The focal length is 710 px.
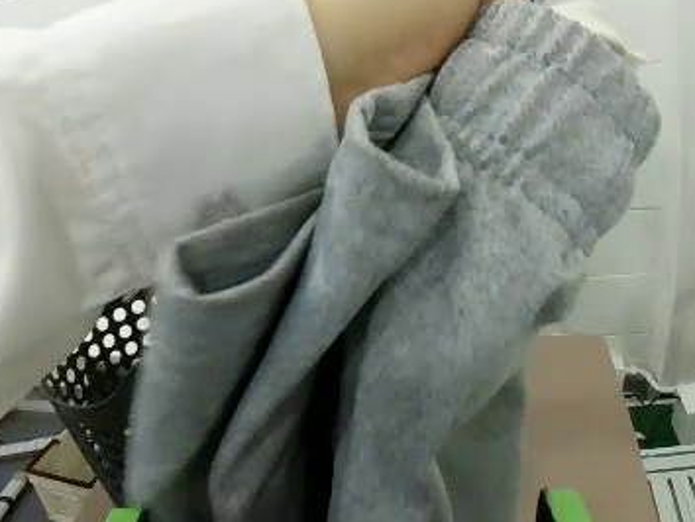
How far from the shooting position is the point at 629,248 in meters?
1.796

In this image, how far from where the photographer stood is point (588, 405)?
0.761 metres

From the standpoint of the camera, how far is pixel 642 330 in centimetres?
188.2

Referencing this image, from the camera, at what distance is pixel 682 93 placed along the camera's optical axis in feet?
5.292

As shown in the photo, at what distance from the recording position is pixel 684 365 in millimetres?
1908

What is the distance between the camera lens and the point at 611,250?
180.9cm

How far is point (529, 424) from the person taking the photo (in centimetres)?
74.4

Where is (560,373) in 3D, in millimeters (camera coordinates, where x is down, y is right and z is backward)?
(132, 256, -817)

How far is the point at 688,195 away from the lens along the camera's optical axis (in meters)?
1.712

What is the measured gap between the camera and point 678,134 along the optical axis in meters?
1.649
